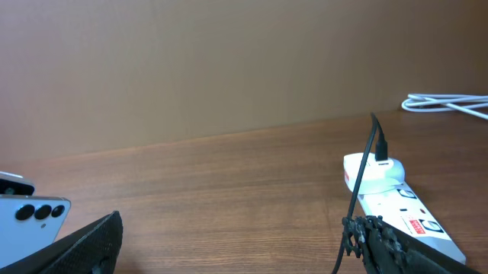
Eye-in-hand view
gap fingertips the small red marking at 415,224 = 10.2 inches
TCP lateral offset to the phone at 33,215 = left 7.3 inches
